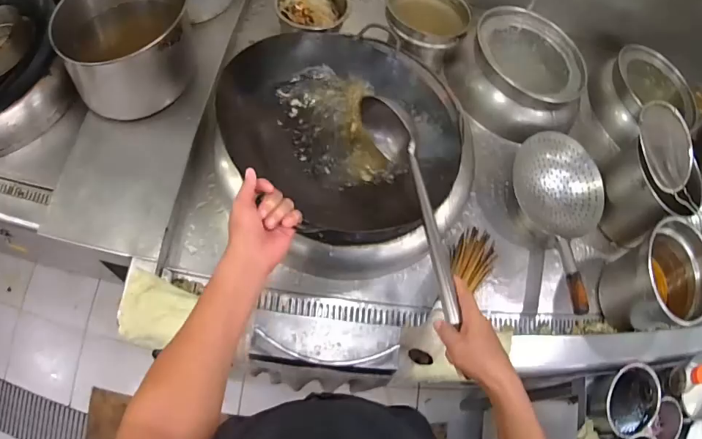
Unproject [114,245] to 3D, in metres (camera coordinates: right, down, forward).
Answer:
(-0.452, 0.062, 0.781)

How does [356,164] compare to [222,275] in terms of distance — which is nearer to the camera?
[222,275]

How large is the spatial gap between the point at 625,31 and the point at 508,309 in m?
1.20

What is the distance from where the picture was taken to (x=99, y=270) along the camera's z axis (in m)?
1.53

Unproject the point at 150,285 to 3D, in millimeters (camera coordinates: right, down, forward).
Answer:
(-355, 127, 746)

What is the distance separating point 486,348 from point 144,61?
798mm

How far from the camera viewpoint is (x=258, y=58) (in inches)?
30.17

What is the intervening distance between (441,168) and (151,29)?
2.479 feet

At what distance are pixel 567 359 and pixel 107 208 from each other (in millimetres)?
1003

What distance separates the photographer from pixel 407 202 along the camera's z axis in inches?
31.46

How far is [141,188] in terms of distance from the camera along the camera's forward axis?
0.85 meters

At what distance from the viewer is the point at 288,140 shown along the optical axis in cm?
82.3

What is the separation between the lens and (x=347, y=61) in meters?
0.89

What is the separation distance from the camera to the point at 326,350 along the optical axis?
76.8 centimetres

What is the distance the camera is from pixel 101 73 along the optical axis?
77.8 centimetres

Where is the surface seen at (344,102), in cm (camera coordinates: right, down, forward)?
(-1.3, -23.7, 89.1)

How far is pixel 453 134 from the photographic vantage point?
2.861ft

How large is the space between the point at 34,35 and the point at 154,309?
0.80 meters

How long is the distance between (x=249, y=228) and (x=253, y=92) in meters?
0.34
